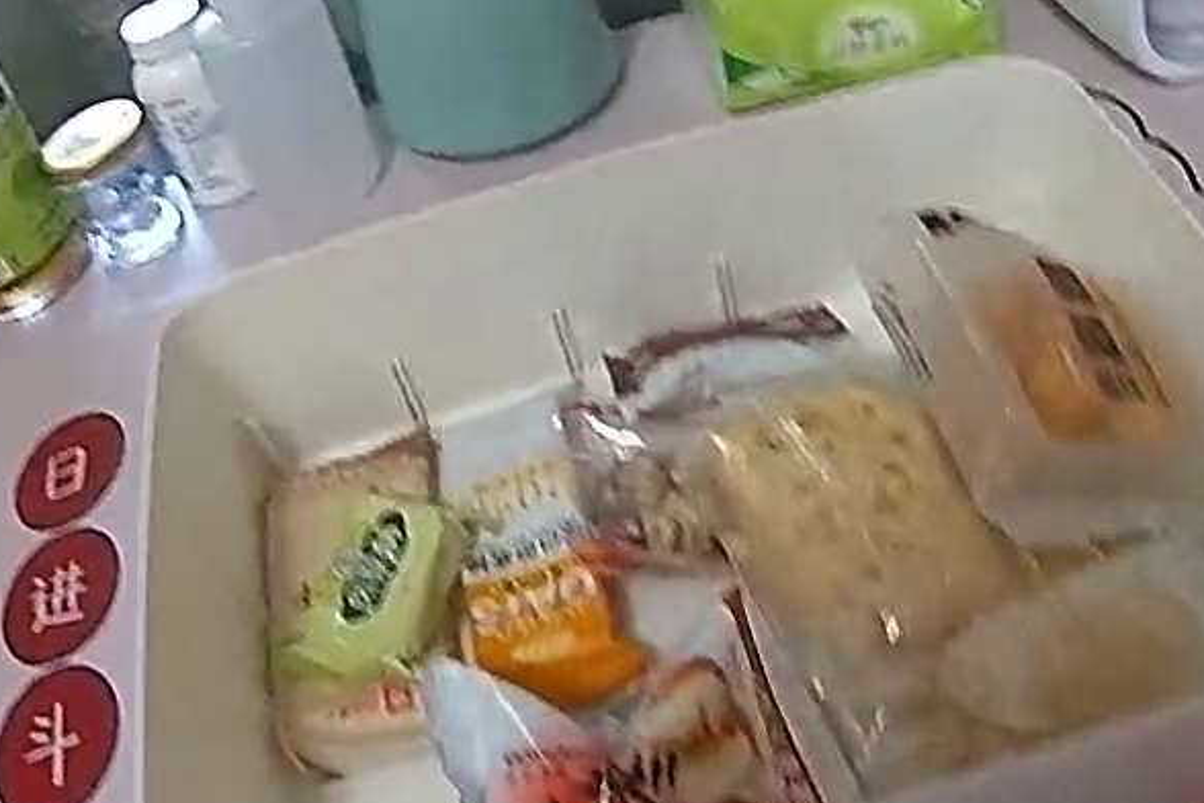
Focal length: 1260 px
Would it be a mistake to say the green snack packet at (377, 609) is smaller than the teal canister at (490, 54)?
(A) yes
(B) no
B
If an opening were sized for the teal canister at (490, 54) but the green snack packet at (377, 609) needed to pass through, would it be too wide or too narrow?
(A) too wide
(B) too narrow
A
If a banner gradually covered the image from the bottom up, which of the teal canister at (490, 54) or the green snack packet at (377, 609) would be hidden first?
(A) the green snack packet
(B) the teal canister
A
